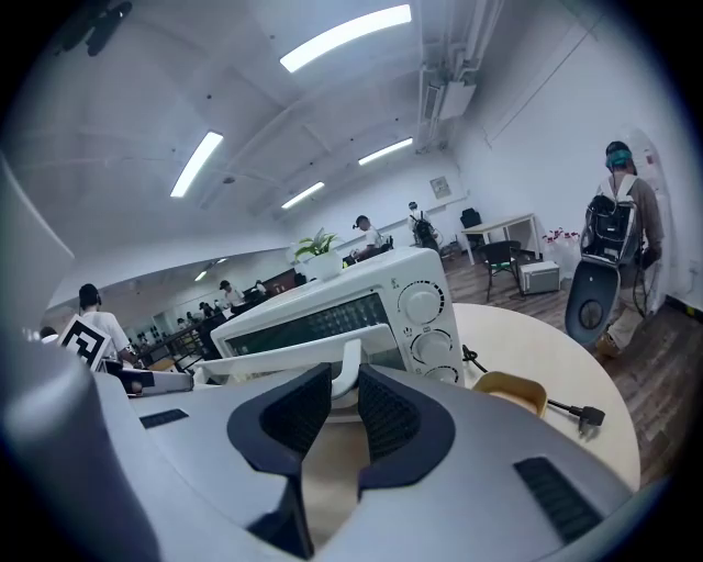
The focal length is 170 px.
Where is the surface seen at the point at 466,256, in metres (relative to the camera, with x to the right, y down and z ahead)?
(2.980, -0.667, 3.644)

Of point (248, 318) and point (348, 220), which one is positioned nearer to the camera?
point (248, 318)

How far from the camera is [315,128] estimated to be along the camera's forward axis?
2291 mm

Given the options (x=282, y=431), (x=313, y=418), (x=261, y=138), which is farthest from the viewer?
(x=261, y=138)

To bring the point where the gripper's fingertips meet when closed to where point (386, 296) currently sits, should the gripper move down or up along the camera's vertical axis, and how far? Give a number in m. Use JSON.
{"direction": "up", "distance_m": 0.036}

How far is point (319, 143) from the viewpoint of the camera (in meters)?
2.70

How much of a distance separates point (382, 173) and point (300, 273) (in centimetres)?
388.0

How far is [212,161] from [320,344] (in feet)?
11.59

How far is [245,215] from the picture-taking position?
3.82 metres

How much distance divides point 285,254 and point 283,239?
53.4 cm

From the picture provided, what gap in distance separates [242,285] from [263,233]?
1650mm

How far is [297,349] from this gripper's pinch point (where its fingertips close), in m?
0.06

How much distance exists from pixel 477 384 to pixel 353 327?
0.22 meters

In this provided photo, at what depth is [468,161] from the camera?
2813mm

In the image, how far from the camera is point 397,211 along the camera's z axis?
4.11m

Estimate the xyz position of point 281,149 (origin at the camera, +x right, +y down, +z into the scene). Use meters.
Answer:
(-1.234, -2.491, 2.502)

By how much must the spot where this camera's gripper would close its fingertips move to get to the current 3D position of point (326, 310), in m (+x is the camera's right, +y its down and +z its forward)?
(-0.021, -0.017, 0.108)

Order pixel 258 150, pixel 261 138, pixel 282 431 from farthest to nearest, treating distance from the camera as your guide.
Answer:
pixel 258 150 > pixel 261 138 > pixel 282 431

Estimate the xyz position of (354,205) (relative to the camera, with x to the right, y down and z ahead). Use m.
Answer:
(0.177, -2.126, 4.339)

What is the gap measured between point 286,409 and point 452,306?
0.19m

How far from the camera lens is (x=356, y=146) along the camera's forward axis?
122.75 inches

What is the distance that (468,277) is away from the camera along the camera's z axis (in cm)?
253.2

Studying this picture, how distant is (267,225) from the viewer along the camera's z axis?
4.48m

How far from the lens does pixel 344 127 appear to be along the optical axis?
246.2cm

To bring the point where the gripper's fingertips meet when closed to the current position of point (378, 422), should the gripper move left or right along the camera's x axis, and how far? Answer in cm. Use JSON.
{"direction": "right", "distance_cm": 2.5}

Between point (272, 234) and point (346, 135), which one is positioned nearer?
point (346, 135)
